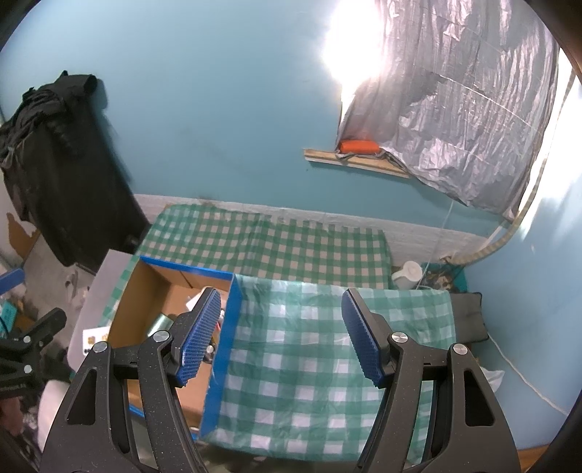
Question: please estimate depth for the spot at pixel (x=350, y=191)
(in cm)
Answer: approx. 88.7 centimetres

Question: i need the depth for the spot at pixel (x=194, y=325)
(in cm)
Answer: approx. 8.4 centimetres

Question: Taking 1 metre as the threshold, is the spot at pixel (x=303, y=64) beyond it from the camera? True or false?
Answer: false

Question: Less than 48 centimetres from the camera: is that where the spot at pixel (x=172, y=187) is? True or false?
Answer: false

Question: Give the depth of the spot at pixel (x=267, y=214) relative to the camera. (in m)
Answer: approx. 1.063 metres

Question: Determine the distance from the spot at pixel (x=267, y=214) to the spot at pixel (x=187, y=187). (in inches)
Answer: approx. 16.7 inches

